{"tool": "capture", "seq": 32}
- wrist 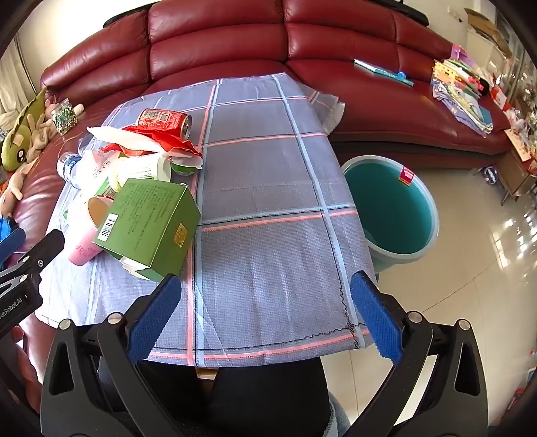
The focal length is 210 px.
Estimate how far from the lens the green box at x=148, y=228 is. 18.1cm
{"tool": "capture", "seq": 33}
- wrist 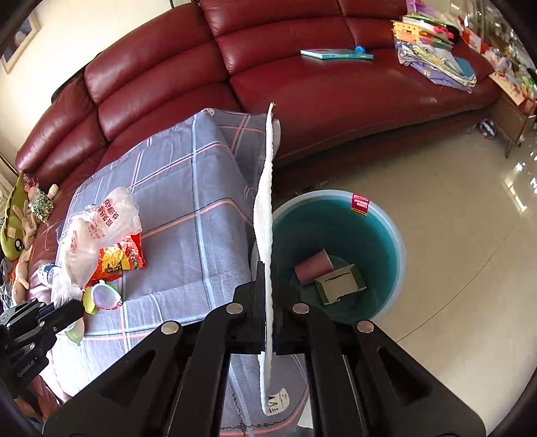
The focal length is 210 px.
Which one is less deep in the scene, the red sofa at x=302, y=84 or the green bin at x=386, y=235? The green bin
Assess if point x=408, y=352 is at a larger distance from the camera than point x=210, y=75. No
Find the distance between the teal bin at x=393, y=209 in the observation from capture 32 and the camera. 44.1cm
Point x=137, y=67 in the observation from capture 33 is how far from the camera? 65.7cm
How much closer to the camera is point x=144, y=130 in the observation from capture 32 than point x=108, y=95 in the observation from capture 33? 44.2cm
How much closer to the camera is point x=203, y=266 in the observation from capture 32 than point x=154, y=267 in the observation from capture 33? 5.0cm
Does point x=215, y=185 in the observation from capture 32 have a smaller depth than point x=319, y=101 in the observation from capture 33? Yes
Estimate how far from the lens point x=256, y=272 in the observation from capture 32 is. 22.1cm
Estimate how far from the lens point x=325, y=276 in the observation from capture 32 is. 21.6cm
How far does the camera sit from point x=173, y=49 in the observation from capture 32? 70.6cm
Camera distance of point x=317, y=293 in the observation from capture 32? 20.7cm
